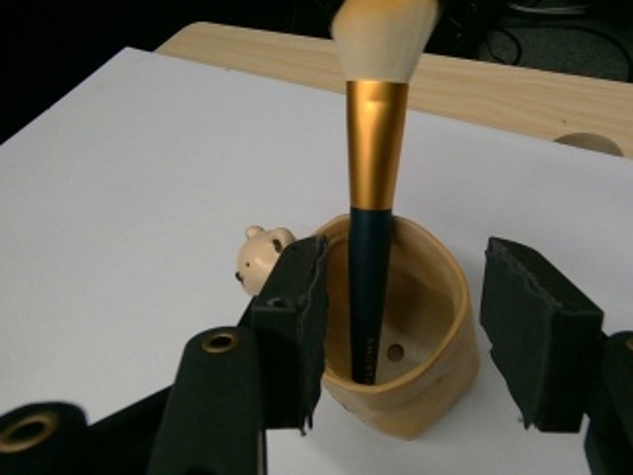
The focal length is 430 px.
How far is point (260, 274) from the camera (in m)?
0.149
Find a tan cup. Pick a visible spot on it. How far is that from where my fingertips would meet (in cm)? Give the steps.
Where the fingertips would meet: pixel (397, 262), depth ≈ 11.2 cm
Tan cup: pixel (430, 327), depth ≈ 20.6 cm
Ahead = object depth − fingertip depth = 20.6 − 11.2 = 9.4 cm
Right of the fingertips ≈ 2.3 cm
Down from the fingertips ≈ 3.7 cm
Distance = √(ahead² + right² + down²) = √(9.4² + 2.3² + 3.7²) = 10.4 cm
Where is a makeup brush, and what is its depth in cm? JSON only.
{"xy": [374, 179], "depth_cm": 15.4}
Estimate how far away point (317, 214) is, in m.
0.294
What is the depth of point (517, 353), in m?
0.084
